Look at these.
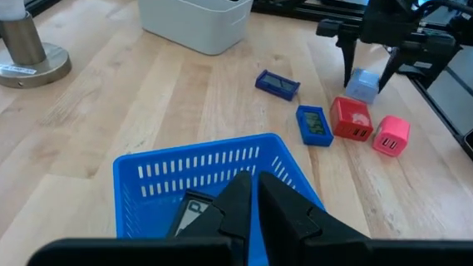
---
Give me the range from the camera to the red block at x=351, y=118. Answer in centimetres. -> Approx. 35.7 centimeters
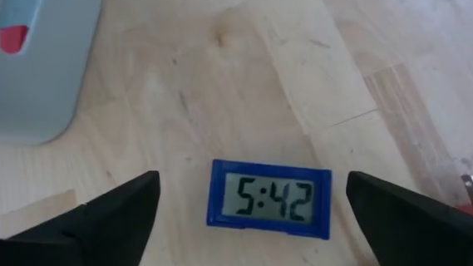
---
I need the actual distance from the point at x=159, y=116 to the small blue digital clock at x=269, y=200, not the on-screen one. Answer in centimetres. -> Approx. 8.8 centimeters
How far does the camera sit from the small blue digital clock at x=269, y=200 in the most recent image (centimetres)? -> Approx. 14.0 centimeters
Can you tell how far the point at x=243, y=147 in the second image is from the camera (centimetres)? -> Approx. 16.5 centimeters
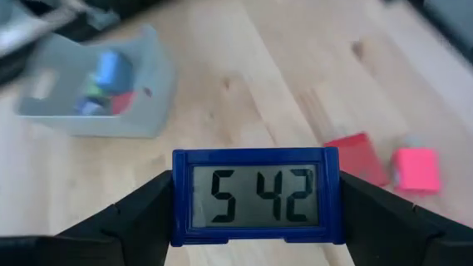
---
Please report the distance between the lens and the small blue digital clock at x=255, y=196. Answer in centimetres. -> Approx. 9.2 centimeters
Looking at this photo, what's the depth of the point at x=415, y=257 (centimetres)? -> Approx. 6.5 centimeters
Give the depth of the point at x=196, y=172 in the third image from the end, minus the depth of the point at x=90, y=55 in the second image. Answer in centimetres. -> 7.0 centimeters
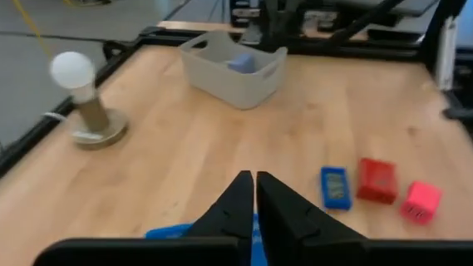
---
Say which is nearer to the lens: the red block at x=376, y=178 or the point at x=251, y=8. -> The red block at x=376, y=178
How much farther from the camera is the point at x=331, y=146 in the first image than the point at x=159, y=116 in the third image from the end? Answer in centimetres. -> 18.1 centimeters
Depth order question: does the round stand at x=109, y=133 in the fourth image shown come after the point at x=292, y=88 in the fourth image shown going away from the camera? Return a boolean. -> False
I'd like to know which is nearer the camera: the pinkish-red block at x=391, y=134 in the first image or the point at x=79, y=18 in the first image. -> The pinkish-red block at x=391, y=134 in the first image
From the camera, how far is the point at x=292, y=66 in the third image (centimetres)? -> Approx. 38.0 centimeters
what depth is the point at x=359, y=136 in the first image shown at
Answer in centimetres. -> Approx. 36.5 centimeters
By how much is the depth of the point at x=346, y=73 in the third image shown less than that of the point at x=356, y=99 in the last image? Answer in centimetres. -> 20.2 centimeters
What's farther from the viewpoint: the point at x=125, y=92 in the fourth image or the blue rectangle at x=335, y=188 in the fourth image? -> The point at x=125, y=92 in the fourth image
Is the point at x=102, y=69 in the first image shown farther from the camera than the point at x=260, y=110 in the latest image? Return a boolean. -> False
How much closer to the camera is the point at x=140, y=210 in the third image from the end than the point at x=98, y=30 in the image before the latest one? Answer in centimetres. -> 41.6 centimeters
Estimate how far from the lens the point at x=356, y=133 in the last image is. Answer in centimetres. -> Approx. 47.6 centimeters
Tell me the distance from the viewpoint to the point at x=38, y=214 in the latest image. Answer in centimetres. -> Approx. 35.5 centimeters
